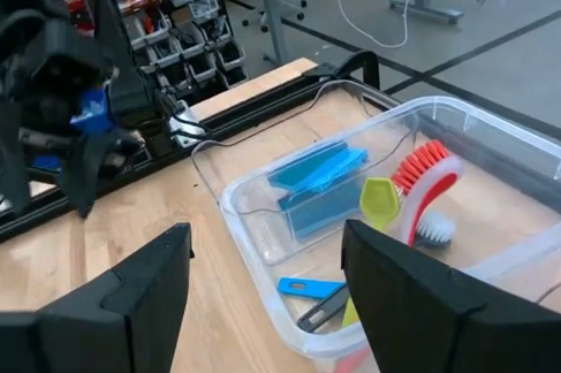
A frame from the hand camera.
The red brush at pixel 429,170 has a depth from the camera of 37.5 cm.
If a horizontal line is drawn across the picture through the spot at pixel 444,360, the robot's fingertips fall above it.
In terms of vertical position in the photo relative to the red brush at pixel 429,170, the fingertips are further down.
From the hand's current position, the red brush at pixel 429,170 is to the right.
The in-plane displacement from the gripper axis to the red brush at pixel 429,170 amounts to 19.3 cm to the right and 7.4 cm down.
